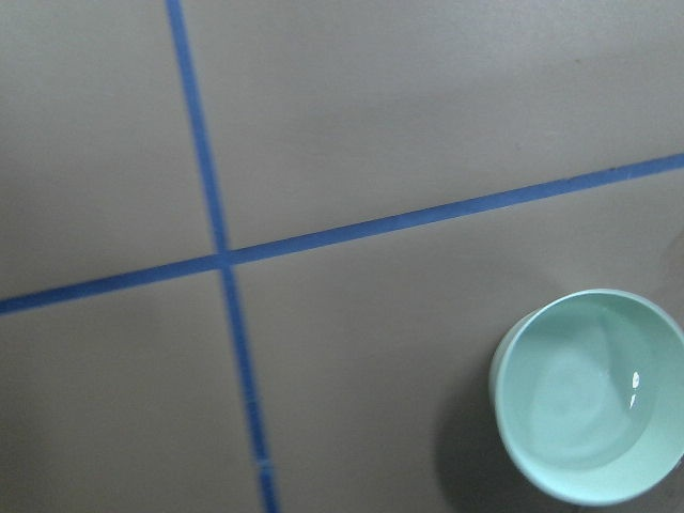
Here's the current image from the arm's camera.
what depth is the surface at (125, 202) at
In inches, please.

12.8 in

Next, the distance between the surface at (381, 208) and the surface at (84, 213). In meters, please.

0.193 m

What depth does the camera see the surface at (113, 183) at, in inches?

12.8 in

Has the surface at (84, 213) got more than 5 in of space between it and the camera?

yes

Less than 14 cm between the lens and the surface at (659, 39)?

no

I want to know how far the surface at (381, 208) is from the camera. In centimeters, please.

33.0 cm

